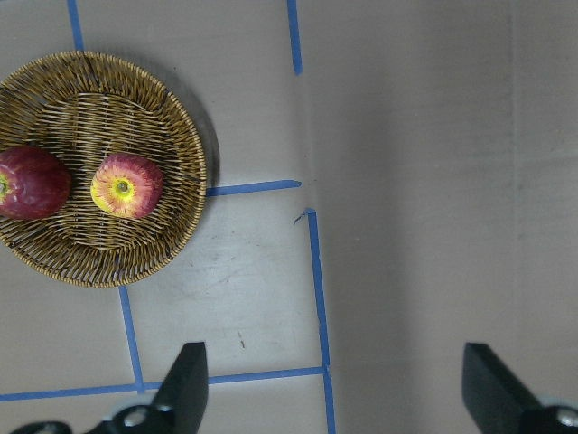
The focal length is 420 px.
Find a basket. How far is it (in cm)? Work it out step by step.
Position in the image: (85, 106)
Edges: (103, 54), (103, 287)
Span in the image = 287 − 54 = 233 px
Physical span ≈ 24.6 cm
Distance = focal length × physical span / span in the image = 420 × 24.6 / 233 = 44.3 cm
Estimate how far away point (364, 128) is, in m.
0.48
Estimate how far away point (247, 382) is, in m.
0.53
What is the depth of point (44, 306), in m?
0.51
